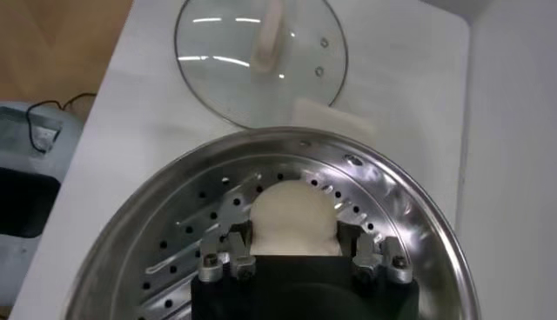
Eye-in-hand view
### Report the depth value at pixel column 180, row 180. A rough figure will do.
Pixel column 180, row 180 sits about 0.26m away.

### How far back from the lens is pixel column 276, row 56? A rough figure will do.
Close to 0.44m.

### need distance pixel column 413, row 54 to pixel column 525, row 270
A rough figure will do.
It comes to 0.38m.

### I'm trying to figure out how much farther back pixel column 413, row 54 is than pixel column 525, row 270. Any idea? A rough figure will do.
Depth difference is 0.14m.

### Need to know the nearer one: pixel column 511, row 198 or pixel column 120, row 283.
Closer: pixel column 120, row 283

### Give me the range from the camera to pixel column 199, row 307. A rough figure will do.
About 0.12m.

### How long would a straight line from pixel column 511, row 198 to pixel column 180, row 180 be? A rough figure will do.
Roughly 0.46m in a straight line.

